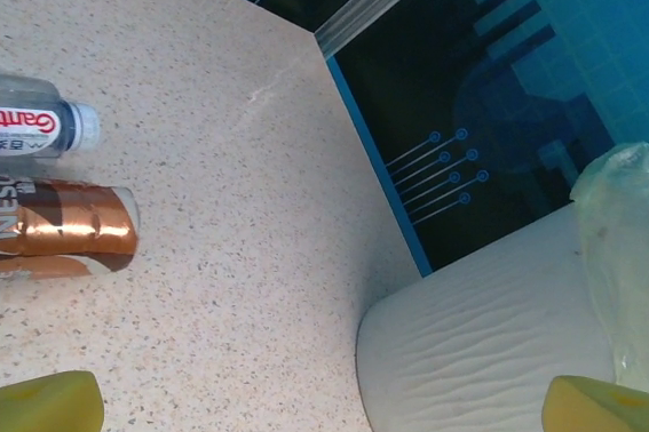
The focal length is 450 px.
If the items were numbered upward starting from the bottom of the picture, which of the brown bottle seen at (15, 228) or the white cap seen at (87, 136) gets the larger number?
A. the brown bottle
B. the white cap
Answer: B
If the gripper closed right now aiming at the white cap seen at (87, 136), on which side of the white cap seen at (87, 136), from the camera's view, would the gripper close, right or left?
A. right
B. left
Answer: A
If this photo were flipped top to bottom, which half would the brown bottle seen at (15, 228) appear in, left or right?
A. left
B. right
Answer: A
